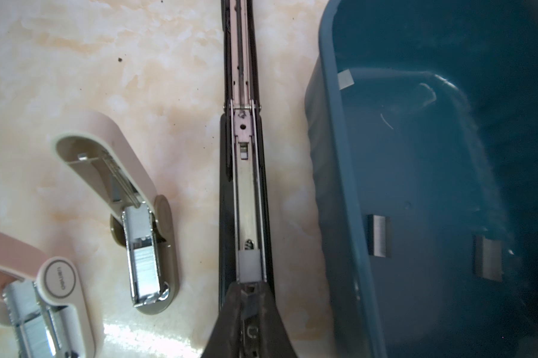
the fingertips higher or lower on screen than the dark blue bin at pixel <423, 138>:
lower
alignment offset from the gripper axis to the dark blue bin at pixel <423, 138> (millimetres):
right by 143 / up by 42
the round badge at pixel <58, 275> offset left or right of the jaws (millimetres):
left by 109
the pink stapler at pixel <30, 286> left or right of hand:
left
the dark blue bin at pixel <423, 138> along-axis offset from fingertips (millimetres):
96
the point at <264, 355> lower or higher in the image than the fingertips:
lower
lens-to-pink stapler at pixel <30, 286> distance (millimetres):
108
